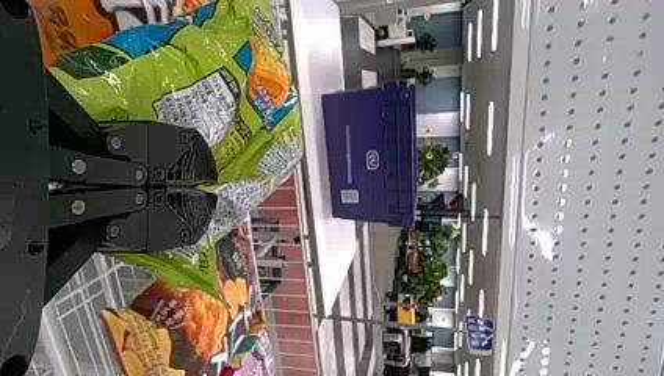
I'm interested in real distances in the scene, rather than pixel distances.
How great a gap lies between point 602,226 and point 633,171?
6.3cm

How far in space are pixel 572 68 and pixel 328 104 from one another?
983 mm

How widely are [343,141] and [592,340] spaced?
0.988m

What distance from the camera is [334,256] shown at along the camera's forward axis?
1.421m

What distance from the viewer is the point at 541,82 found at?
0.334m

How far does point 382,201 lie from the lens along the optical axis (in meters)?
1.301

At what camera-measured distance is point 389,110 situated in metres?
1.188

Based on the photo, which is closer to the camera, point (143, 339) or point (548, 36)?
point (143, 339)

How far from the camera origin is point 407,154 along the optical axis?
1.216 m

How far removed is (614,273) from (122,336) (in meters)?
0.483

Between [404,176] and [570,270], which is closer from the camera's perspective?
[570,270]

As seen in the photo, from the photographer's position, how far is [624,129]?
329mm

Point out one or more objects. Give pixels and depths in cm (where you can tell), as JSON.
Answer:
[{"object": "shiny green snack bag", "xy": [188, 86]}, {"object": "white perforated metal panel", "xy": [594, 188], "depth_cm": 35.1}]

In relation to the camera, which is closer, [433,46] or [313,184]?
[313,184]

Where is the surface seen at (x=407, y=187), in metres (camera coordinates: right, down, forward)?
(0.279, 0.002, 1.252)

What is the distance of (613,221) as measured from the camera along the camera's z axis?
0.356 meters

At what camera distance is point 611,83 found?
0.321 metres

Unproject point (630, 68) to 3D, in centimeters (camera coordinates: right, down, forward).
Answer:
(27.9, -11.1, 31.4)
